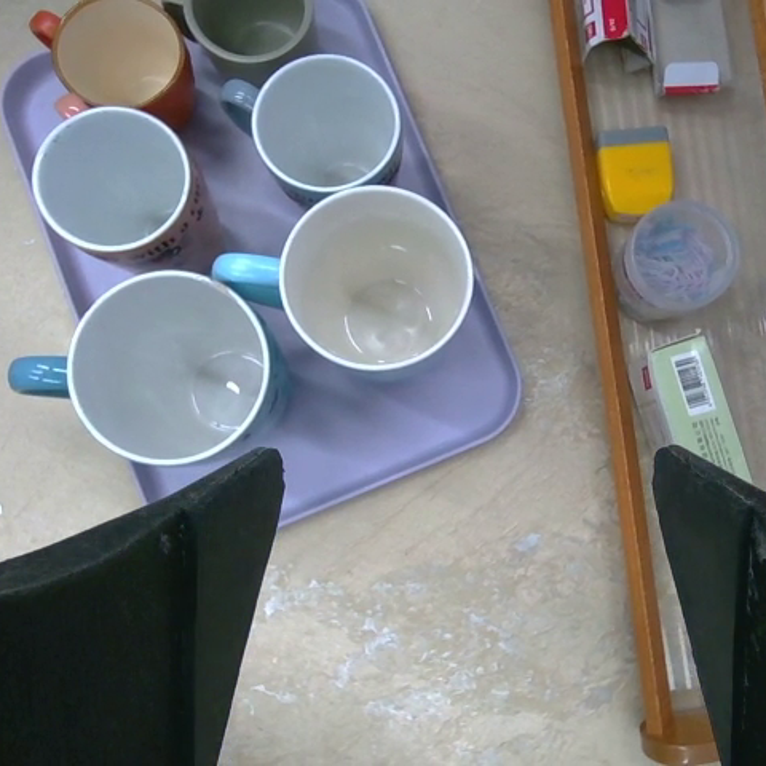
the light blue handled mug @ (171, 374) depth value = 317 mm
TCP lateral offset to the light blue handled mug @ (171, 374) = 151 mm left
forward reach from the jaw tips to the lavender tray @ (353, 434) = 126 mm
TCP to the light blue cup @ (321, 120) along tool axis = 229 mm
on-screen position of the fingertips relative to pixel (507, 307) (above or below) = below
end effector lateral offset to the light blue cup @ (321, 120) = 76 mm left
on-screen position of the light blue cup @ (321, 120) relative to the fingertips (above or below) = above
